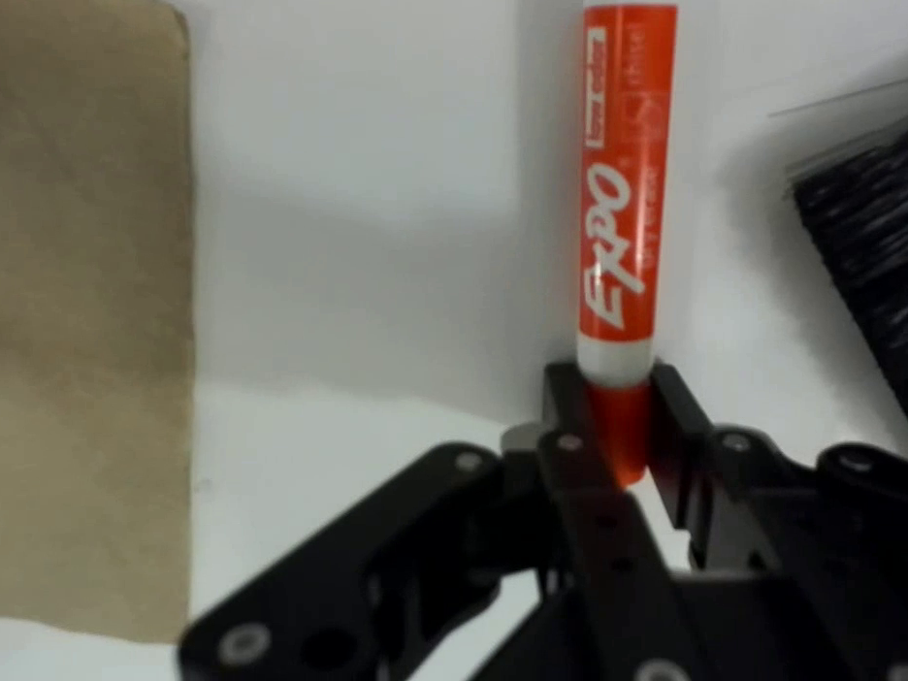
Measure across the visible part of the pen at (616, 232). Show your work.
Real size: about 1.6 cm
Endpoints: (580, 230), (661, 235)
Size in the image = sqrt((661 - 580)^2 + (235 - 230)^2) = 81 px
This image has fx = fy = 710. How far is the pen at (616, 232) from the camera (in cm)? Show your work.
Depth = focal length * real size / size in the image = 710 * 1.6 / 81 = 14.0 cm
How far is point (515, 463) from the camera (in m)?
0.129
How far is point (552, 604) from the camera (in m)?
0.091
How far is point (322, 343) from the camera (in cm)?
16.9
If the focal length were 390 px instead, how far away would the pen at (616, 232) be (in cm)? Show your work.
Depth = focal length * real size / size in the image = 390 * 1.6 / 81 = 7.7 cm
